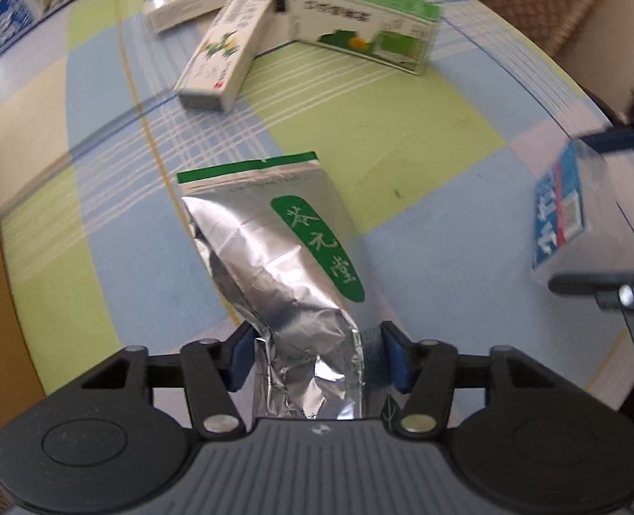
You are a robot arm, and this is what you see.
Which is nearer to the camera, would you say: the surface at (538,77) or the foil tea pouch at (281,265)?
The foil tea pouch at (281,265).

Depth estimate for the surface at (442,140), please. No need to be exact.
About 210 mm.

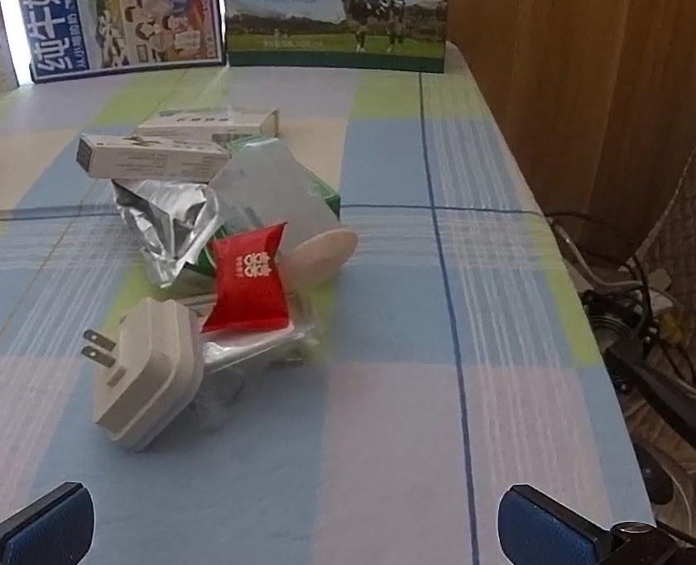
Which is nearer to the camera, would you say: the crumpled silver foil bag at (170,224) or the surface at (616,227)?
The crumpled silver foil bag at (170,224).

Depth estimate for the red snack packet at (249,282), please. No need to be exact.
About 318 mm.

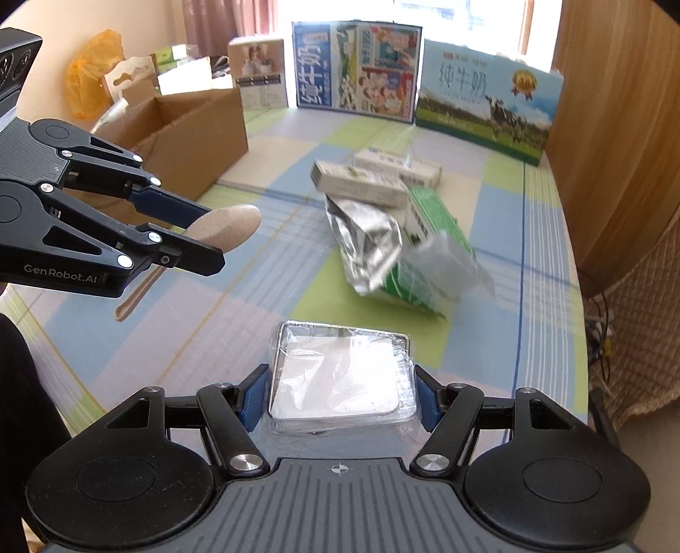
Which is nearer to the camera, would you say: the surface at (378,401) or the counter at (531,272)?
The surface at (378,401).

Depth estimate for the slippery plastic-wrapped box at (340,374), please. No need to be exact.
About 127 mm.

